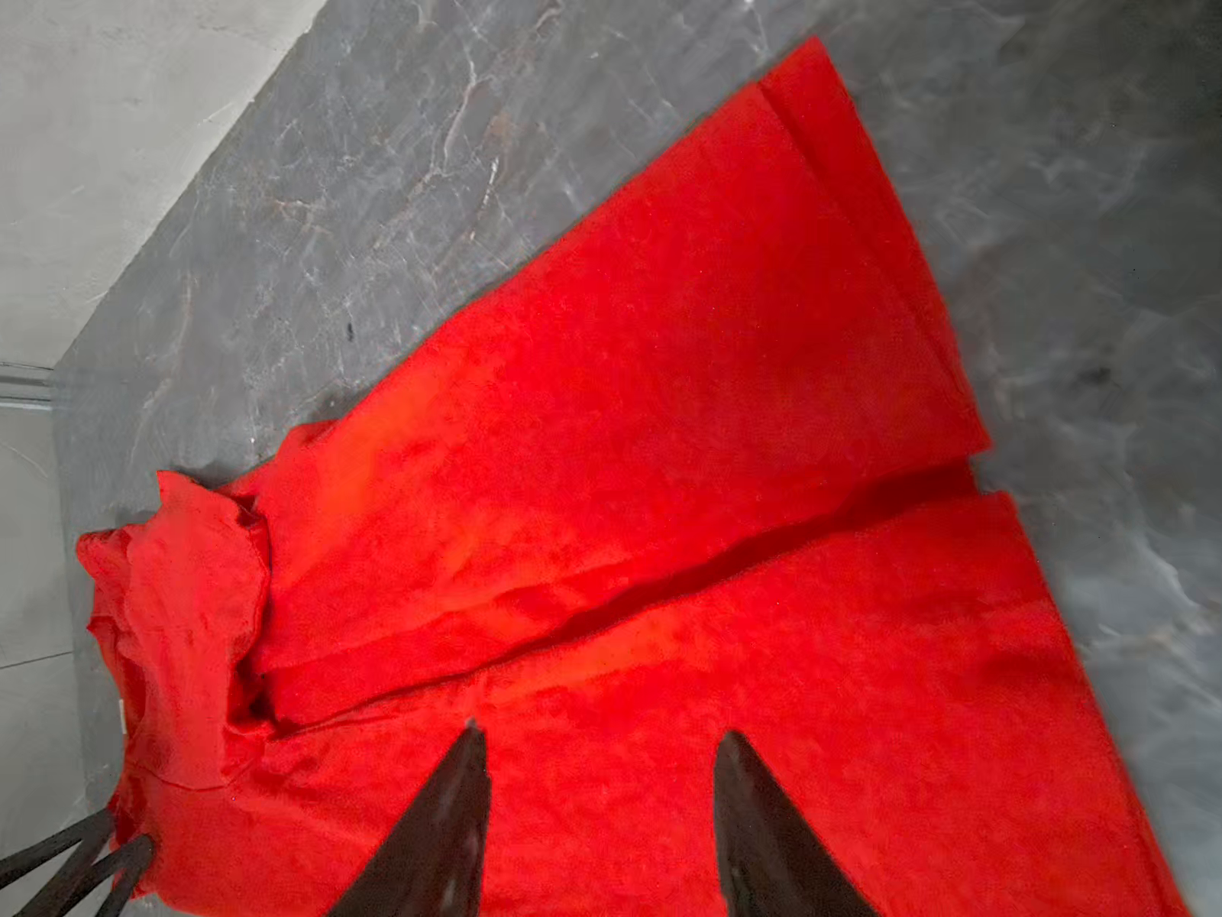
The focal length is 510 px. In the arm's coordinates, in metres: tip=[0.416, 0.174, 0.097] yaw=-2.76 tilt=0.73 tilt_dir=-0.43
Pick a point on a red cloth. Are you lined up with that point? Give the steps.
Red cloth: at (641, 529)
Going straight down, the gripper lands at: (731, 638)
Error right in the picture ≈ -0.031 m
Error up in the picture ≈ 0.031 m
Picture right, in the arm's axes = (cos(yaw), sin(yaw)) = (cos(-2.76), sin(-2.76)) = (-0.928, -0.372)
Picture up, in the arm's axes = (-sin(yaw), cos(yaw)) = (0.372, -0.928)
Move = error right × picture right + error up × picture up = -0.031 × (-0.928, -0.372) + 0.031 × (0.372, -0.928) = (0.040, -0.017) m
Target = tip + move = (0.416, 0.174) + (0.040, -0.017) = (0.456, 0.157) m
Distance to move = √(0.040² + (-0.017)²) = 0.043 m
Lined up (within 0.02 m)? 0.043 ≥ 0.02, so no
